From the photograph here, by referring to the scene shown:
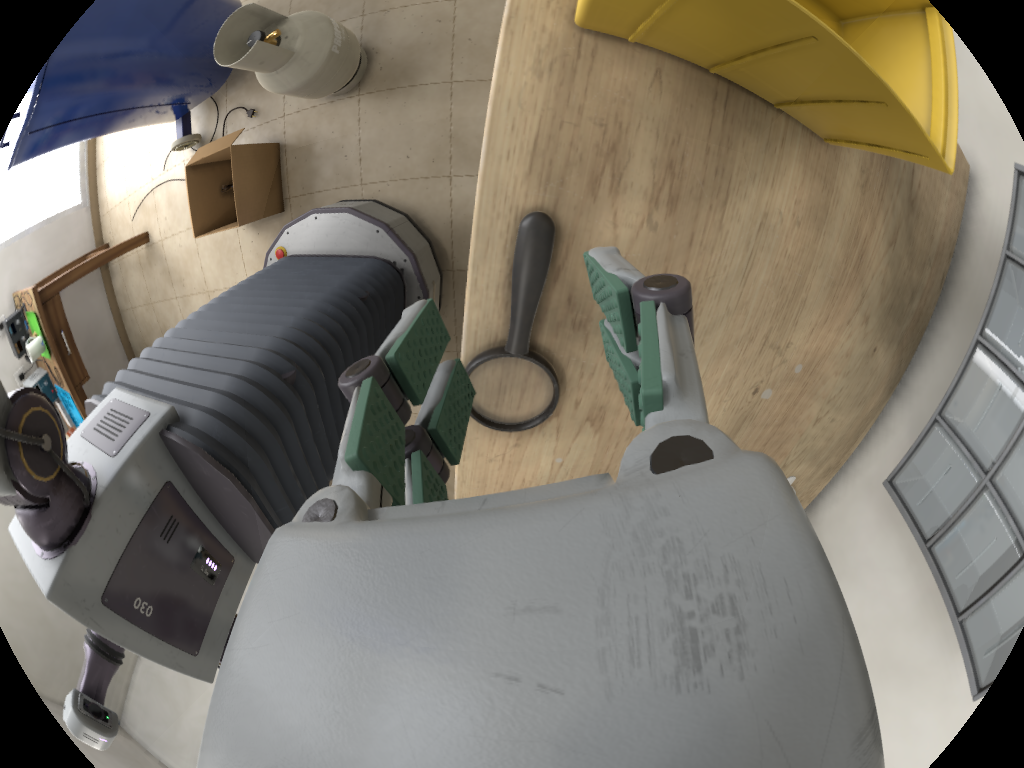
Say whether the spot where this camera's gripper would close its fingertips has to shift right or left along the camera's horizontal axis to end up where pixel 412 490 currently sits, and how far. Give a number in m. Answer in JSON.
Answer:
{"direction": "left", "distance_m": 0.033}

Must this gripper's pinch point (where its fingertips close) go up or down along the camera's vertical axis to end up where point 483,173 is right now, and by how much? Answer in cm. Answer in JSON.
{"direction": "up", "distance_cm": 12.4}

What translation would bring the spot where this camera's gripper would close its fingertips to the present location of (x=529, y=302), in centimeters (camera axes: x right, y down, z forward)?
(0.8, -4.2, 10.3)

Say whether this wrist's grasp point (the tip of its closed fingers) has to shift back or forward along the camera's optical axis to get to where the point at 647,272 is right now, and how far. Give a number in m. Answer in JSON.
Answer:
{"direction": "forward", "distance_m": 0.101}

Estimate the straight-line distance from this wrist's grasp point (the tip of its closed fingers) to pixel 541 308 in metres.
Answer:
0.13

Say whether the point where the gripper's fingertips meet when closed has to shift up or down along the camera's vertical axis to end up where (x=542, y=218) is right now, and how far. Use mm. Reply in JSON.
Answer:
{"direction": "up", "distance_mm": 90}

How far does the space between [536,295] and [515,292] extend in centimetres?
1.5

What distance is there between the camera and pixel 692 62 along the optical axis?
131 mm

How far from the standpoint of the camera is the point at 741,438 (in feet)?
1.07

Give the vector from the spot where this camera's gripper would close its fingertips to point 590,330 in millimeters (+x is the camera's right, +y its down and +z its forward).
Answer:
(57, -28, 131)

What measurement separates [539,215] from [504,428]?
0.600ft

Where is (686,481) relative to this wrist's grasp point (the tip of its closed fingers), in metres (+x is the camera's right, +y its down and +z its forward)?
(0.014, 0.025, -0.095)

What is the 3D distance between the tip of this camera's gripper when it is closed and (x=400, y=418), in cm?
5.4

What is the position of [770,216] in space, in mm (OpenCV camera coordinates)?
(203, -132, 191)

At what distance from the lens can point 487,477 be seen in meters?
0.36

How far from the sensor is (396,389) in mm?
100

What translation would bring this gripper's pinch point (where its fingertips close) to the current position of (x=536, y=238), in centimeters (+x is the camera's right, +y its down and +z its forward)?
(1.1, -7.8, 7.5)

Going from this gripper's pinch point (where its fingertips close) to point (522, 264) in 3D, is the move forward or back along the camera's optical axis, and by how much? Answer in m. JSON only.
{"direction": "forward", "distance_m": 0.086}

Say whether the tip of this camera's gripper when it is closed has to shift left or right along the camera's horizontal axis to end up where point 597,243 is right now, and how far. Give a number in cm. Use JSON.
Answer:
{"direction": "right", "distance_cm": 5.5}
